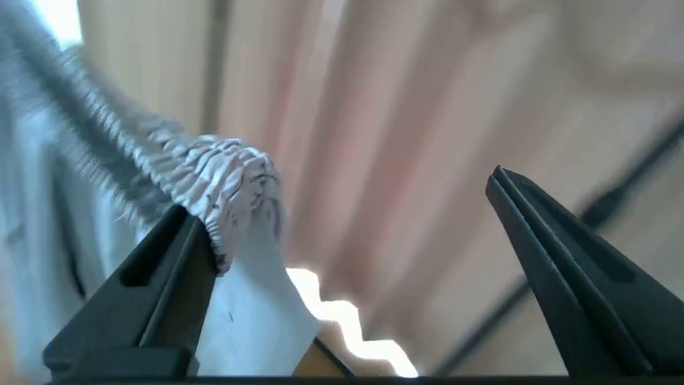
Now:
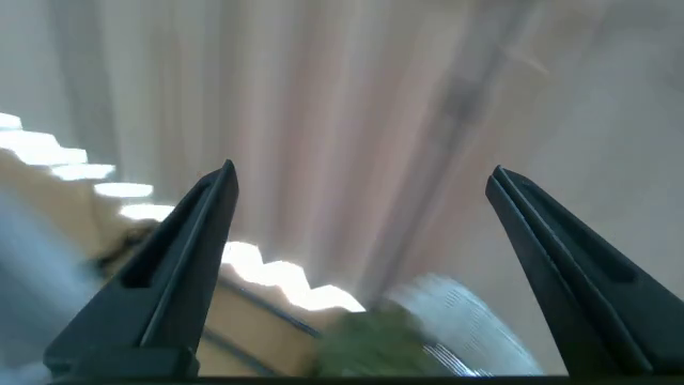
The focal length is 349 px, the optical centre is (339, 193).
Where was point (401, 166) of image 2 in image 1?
[496, 243]
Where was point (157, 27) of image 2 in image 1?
[283, 64]
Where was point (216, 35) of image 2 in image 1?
[335, 80]
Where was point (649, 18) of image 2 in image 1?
out of view
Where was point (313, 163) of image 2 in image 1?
[401, 217]
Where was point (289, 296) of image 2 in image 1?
[346, 340]
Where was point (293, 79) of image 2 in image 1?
[401, 134]
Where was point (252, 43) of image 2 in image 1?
[368, 92]
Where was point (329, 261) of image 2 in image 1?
[393, 316]
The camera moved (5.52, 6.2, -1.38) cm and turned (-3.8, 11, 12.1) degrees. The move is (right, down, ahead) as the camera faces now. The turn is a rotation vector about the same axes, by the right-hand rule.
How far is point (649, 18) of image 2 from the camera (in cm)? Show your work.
In image 1: out of view, so can't triangulate
Depth ≈ 53.1 cm
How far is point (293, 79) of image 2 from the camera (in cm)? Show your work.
In image 1: (401, 134)
Lens distortion: small
Without the rotation = (401, 134) rotated by (3.8, -11, -12.1) degrees = (318, 106)
Parallax in y = 106 - 79 = 27 px
Pixels from centre = 106 - 193 = -87 px
Depth = (focal length * move down - pixels from centre * move ahead) / parallax = (349 * 6.2 - (-87) * (-1.38)) / 27 = (2163.8 - 120.06) / 27 = 2043.74 / 27 = 75.7 cm
